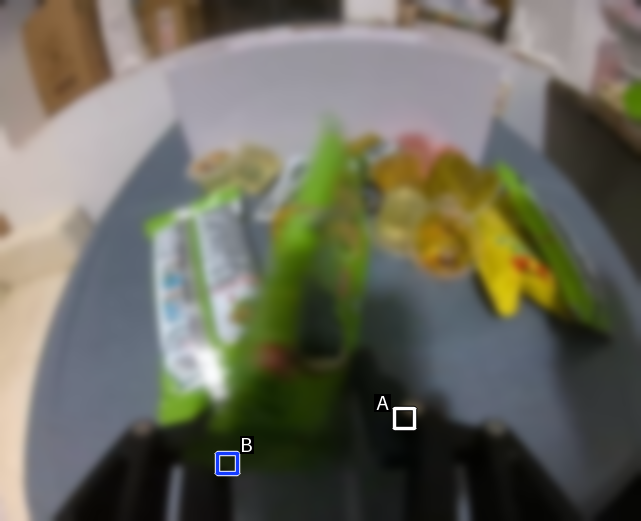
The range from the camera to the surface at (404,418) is 7.1 centimetres.
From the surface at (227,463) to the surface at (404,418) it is 5.2 centimetres.
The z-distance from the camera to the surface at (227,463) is 5.6 centimetres.
